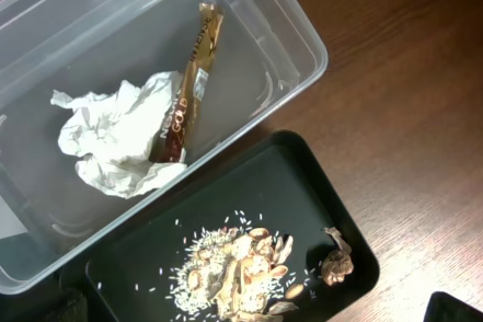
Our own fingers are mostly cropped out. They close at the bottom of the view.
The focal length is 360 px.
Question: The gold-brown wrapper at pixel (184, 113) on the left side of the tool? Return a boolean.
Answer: True

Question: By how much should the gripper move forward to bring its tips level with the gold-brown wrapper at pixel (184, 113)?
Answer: 10 in

